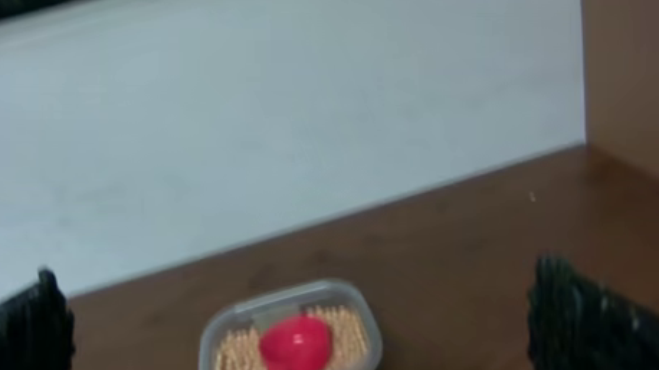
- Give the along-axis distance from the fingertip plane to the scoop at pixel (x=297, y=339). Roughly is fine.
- About 9 inches.
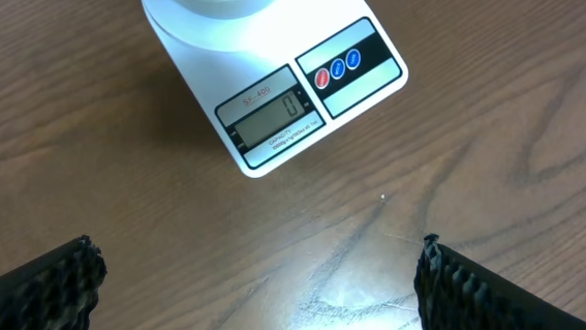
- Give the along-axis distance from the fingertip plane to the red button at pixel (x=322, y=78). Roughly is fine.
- About 7 inches.
